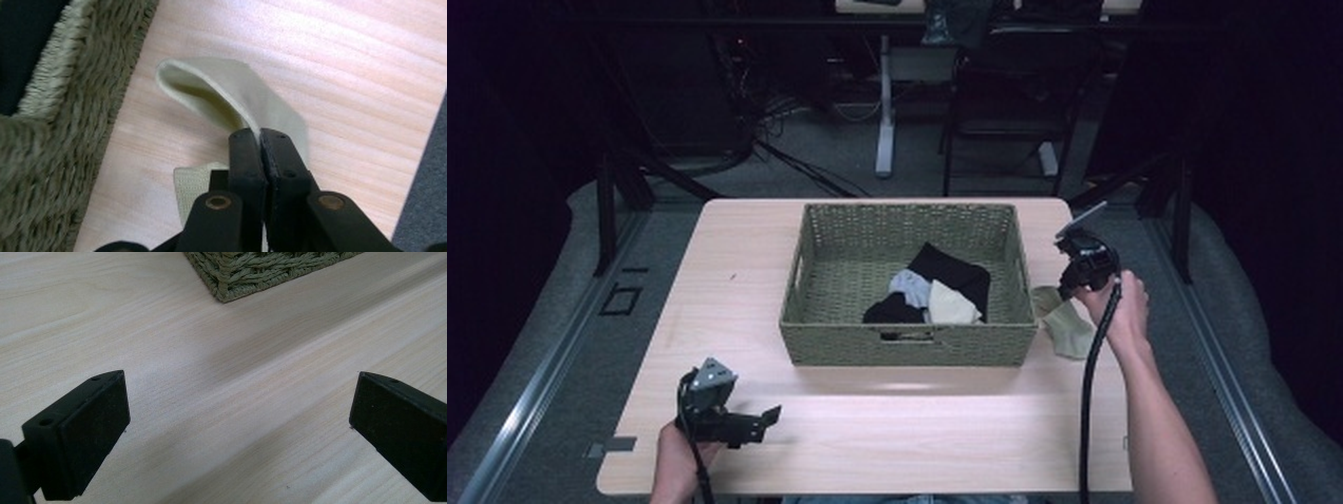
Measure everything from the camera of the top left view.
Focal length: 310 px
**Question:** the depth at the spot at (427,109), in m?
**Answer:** 0.167 meters or so.

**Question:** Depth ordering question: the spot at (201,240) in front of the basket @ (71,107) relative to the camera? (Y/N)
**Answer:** Y

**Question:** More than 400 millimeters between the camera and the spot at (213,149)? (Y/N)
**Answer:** N

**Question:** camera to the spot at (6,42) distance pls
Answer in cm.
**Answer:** Depth: 16.5 centimeters.

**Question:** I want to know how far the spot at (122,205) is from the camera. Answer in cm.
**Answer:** 17.2 centimeters or so.

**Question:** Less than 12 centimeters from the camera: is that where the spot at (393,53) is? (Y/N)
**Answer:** N

